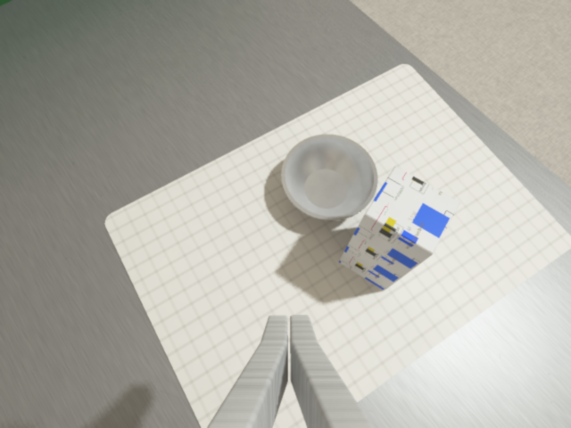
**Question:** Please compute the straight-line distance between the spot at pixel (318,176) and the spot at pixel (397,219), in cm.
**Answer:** 17.4 cm

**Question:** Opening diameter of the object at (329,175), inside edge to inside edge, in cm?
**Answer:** 9.4 cm

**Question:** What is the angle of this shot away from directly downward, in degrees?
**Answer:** 22 deg

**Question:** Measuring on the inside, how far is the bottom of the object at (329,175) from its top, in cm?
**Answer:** 3.3 cm

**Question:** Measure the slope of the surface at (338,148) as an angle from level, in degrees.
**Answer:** 61 deg

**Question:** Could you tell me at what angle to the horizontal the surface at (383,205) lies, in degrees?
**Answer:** 0 deg

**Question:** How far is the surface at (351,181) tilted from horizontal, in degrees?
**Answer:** 42 deg

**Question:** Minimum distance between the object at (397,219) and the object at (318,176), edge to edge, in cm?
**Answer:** 0.6 cm

